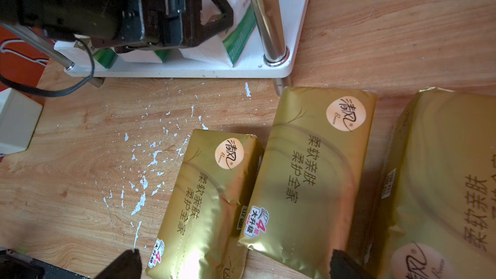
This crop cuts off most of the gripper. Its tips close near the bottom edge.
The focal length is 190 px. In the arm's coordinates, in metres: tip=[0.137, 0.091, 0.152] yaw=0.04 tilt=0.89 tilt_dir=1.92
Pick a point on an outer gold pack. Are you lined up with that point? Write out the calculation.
Outer gold pack: pixel (196, 262)
Where the gripper would land if lowered straight down: (269, 251)
Gap right in the image: about -0.065 m
Gap up in the image: about -0.009 m
Image right, in the arm's axes = (cos(yaw), sin(yaw)) = (cos(0.04), sin(0.04)) = (0.999, 0.040)
Image up, in the arm's axes = (-sin(yaw), cos(yaw)) = (-0.040, 0.999)
Move = gap right * image right + gap up * image up = -0.065 * (0.999, 0.040) + (-0.009) * (-0.040, 0.999) = (-0.065, -0.012) m
New position = tip + move = (0.137, 0.091) + (-0.065, -0.012) = (0.072, 0.079) m
Distance to move = sqrt((-0.065)^2 + (-0.012)^2) = 0.066 m
Lined up (within 0.02 m)? 0.066 >= 0.02, so no
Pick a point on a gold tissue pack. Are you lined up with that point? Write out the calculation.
Gold tissue pack: pixel (442, 256)
Where the gripper would land if lowered straight down: (269, 251)
Gap right in the image: about 0.109 m
Gap up in the image: about 0.001 m
Image right, in the arm's axes = (cos(yaw), sin(yaw)) = (cos(0.04), sin(0.04)) = (0.999, 0.040)
Image up, in the arm's axes = (-sin(yaw), cos(yaw)) = (-0.040, 0.999)
Move = gap right * image right + gap up * image up = 0.109 * (0.999, 0.040) + 0.001 * (-0.040, 0.999) = (0.109, 0.005) m
New position = tip + move = (0.137, 0.091) + (0.109, 0.005) = (0.246, 0.096) m
Distance to move = sqrt(0.109^2 + 0.005^2) = 0.109 m
Lined up (within 0.02 m)? 0.109 >= 0.02, so no
